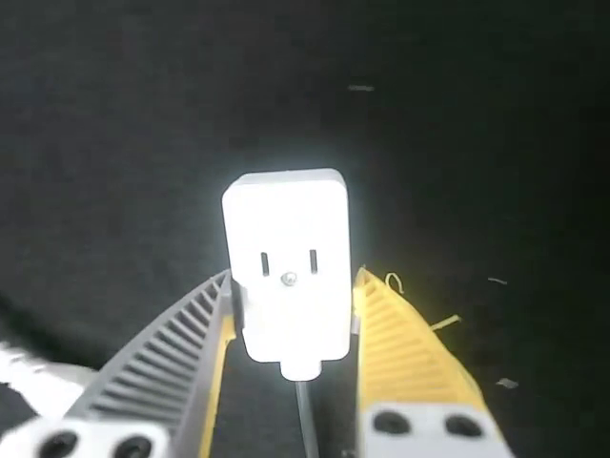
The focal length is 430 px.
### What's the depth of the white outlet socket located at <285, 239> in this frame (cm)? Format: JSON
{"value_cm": 11.3}

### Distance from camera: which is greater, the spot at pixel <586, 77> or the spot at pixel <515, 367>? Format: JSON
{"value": "spot at pixel <515, 367>"}

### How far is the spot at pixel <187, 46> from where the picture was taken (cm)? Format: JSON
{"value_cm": 11.0}

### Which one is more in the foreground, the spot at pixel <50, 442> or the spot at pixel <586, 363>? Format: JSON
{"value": "spot at pixel <50, 442>"}

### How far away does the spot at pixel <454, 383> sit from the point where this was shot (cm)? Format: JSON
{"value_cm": 8.6}

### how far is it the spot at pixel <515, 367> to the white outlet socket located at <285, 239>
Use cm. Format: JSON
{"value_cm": 8.6}

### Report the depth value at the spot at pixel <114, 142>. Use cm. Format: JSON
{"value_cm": 11.8}

